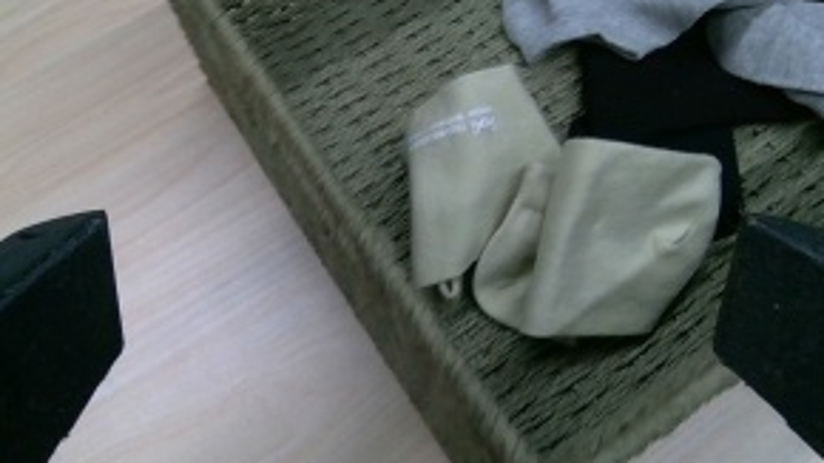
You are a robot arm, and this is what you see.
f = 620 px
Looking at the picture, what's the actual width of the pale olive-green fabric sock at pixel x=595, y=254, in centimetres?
9 centimetres
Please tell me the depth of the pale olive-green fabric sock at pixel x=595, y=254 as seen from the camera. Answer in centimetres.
25 centimetres
